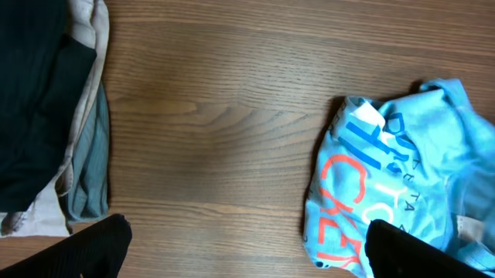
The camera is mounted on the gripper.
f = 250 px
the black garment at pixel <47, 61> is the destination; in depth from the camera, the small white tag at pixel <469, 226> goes closer
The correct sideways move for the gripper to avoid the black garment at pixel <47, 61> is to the right.
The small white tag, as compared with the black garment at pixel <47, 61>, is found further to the right in the image.
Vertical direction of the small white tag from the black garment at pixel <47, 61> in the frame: down
